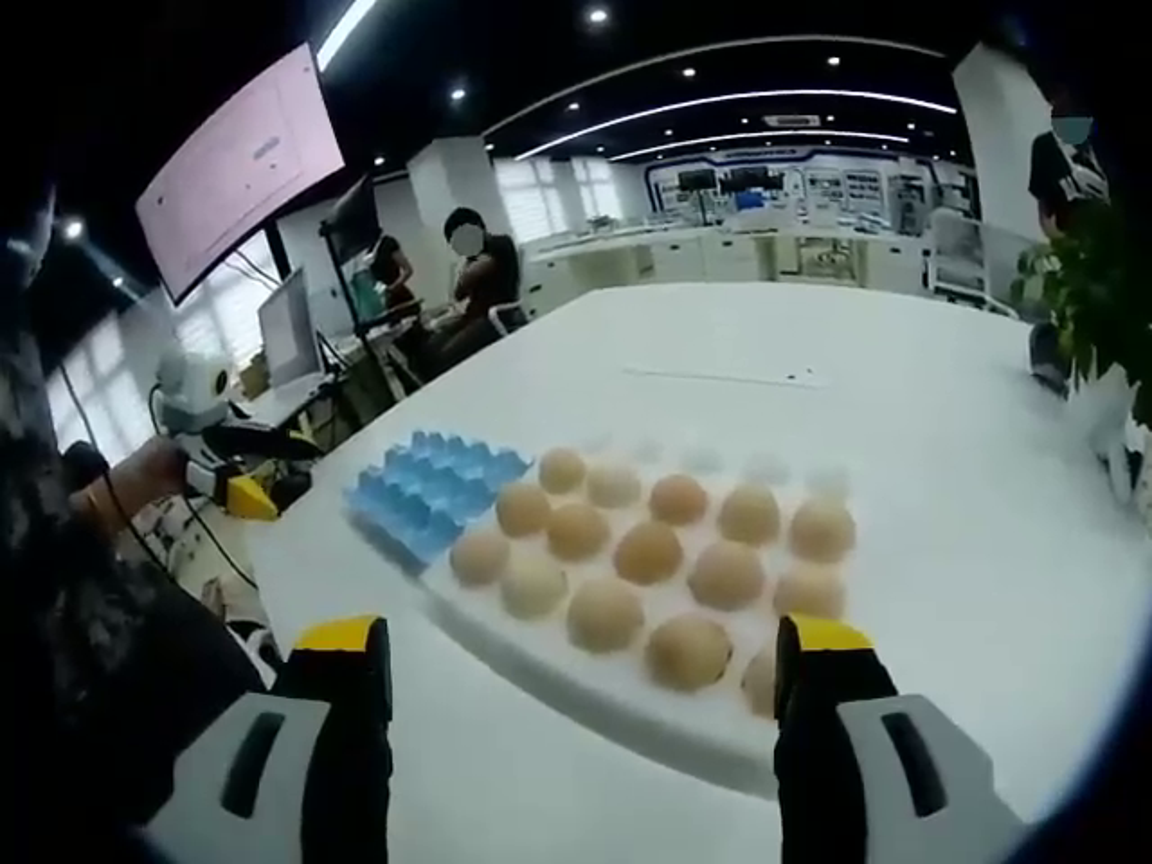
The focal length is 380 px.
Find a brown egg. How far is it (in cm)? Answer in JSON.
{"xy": [650, 553], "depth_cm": 22.8}
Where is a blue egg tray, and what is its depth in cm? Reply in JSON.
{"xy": [438, 481], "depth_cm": 37.3}
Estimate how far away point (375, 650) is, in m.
0.079
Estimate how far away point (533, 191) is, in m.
5.374
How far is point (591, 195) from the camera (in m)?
5.904
